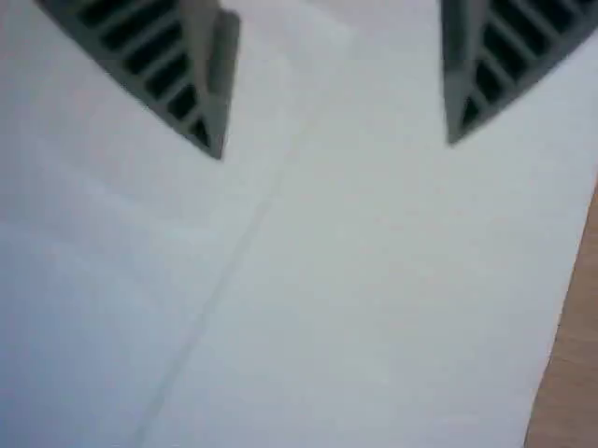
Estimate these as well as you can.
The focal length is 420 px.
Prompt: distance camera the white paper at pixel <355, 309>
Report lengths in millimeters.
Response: 221 mm

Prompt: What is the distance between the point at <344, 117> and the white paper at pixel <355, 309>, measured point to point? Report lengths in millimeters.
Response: 102 mm

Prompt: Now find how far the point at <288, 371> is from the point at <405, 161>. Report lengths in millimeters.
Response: 126 mm

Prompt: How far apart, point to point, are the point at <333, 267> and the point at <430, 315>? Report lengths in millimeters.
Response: 54 mm

